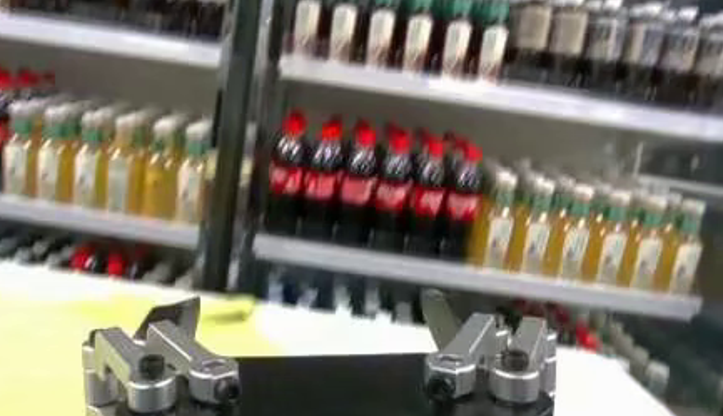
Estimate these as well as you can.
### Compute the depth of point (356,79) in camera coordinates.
79.0 cm

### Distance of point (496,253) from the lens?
81.5 cm

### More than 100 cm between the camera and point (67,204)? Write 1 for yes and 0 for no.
0

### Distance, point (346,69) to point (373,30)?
6.8 cm

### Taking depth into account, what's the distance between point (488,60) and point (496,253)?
27.7 cm

